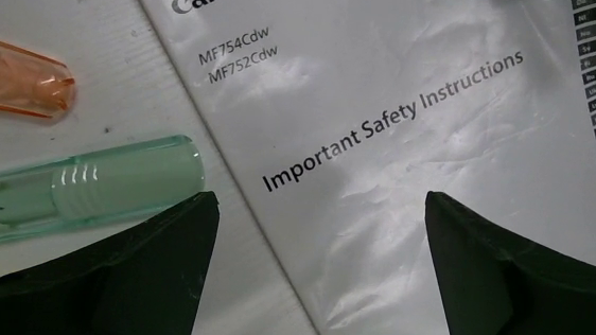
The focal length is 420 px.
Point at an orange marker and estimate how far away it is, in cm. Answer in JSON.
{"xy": [32, 85], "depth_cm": 13.5}
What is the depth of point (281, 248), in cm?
17.6
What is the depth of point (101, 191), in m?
0.14
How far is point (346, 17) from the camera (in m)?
0.19
